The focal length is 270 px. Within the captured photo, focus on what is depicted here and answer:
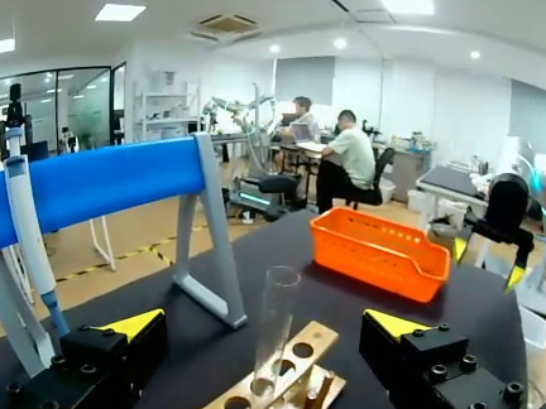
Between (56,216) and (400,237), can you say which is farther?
(400,237)

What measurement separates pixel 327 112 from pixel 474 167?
3.438 metres

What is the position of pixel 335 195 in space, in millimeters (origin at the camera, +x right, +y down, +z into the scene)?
(598, -92, 2522)

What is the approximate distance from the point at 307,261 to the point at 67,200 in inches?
18.46

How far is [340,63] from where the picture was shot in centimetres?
508.4

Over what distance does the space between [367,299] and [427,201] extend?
1.451m

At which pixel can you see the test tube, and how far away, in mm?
(278, 317), 157 mm

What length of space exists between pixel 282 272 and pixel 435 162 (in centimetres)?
528.5

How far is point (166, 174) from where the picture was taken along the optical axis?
287 mm

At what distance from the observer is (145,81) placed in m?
4.057

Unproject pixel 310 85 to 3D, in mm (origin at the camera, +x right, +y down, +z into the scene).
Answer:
(867, -2729, 5669)

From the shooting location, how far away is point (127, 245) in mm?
2043

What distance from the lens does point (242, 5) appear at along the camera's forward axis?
2.842m

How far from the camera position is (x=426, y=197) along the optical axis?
1.587 meters

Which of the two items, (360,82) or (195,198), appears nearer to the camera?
(195,198)

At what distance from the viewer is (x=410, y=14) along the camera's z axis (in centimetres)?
245.7

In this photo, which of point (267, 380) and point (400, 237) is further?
point (400, 237)

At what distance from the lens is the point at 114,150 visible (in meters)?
0.240
